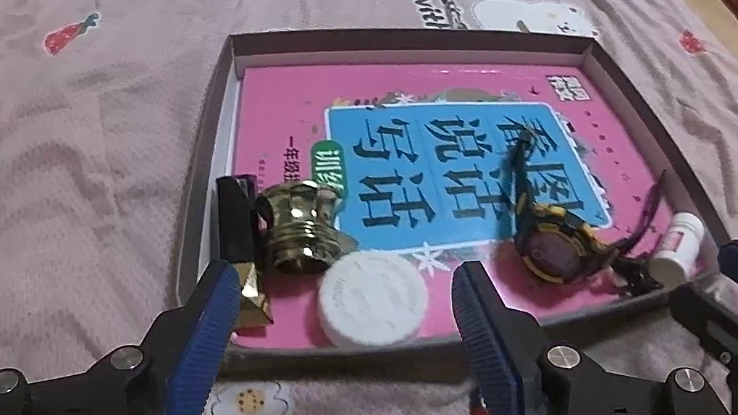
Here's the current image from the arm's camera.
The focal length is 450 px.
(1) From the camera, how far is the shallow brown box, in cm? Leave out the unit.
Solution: 30.3
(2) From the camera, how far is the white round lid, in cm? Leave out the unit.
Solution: 19.1
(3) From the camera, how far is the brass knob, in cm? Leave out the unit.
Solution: 19.7
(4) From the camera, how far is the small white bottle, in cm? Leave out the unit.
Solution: 19.7
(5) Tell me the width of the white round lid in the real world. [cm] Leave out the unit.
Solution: 4.9
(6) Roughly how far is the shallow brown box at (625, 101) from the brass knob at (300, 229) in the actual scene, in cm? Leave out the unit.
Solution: 27.2
